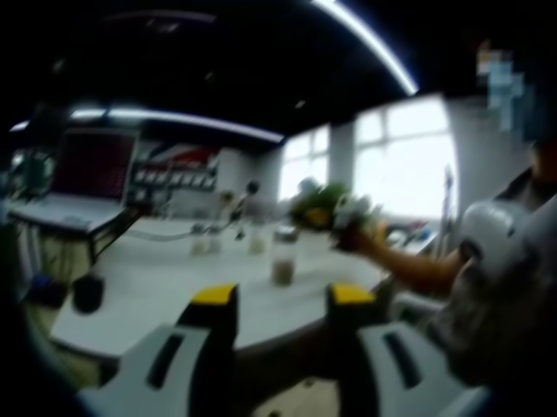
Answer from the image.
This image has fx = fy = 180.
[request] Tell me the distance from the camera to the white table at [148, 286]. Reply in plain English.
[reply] The distance between the lens and the white table at [148, 286] is 0.25 m.
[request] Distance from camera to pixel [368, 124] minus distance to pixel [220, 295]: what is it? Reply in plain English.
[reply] The distance from the camera to pixel [368, 124] exceeds that to pixel [220, 295] by 2.58 m.
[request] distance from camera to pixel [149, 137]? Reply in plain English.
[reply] From where the picture was taken, pixel [149, 137] is about 4.00 m away.
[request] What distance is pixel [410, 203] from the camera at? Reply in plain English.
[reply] The camera is separated from pixel [410, 203] by 2.08 m.
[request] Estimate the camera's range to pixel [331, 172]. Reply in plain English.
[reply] The estimated depth of pixel [331, 172] from the camera is 3.34 m.
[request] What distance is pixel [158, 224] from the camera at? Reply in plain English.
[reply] The camera depth at pixel [158, 224] is 0.87 m.
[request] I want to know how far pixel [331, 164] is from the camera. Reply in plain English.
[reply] By my estimate, pixel [331, 164] is 3.36 m from the camera.
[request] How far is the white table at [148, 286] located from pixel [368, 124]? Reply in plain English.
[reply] In the real scene, the white table at [148, 286] and pixel [368, 124] are separated by 3.37 m, point to point.
